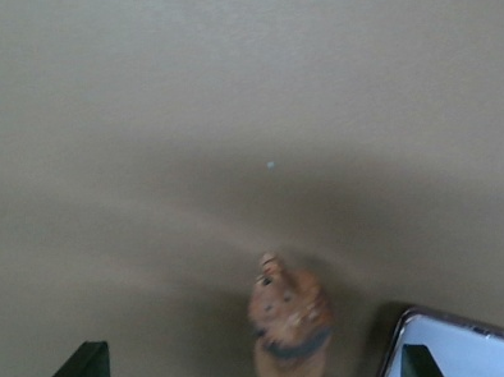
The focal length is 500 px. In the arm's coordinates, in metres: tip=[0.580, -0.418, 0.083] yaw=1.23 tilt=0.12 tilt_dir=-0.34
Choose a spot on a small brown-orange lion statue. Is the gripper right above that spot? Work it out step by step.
Small brown-orange lion statue: pixel (289, 353)
Going straight down, the gripper lands at: (259, 326)
Error right in the picture ≈ 0.011 m
Error up in the picture ≈ -0.010 m
Picture right, in the arm's axes = (cos(yaw), sin(yaw)) = (cos(1.23), sin(1.23)) = (0.334, 0.942)
Picture up, in the arm's axes = (-sin(yaw), cos(yaw)) = (-0.942, 0.334)
Move = error right × picture right + error up × picture up = 0.011 × (0.334, 0.942) + (-0.010) × (-0.942, 0.334) = (0.013, 0.007) m
Target = tip + move = (0.580, -0.418) + (0.013, 0.007) = (0.593, -0.411) m
Distance to move = √(0.013² + 0.007²) = 0.015 m
Lined up (within 0.02 m)? 0.015 < 0.02, so yes
